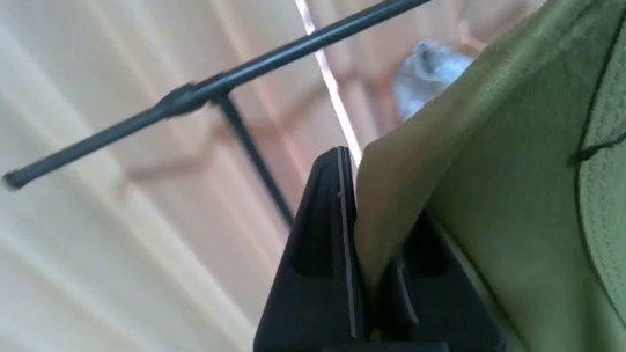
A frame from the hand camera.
1. is point (70, 237) behind point (2, 85) depth-wise
Answer in JSON.
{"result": true}
2. is point (200, 20) behind point (155, 173) depth-wise
Answer in JSON.
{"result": false}
3. What's the straight distance from point (211, 167) over to point (97, 253) in millimeters? Answer in JSON.
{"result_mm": 292}
